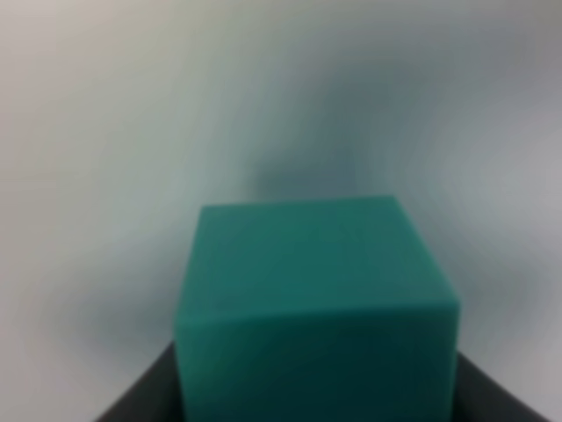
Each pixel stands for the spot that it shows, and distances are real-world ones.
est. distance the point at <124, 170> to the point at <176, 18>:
46 mm
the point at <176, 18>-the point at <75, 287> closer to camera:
the point at <176, 18>
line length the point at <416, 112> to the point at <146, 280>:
101 mm
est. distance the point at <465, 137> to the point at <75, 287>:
134 mm
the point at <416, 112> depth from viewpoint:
168 mm
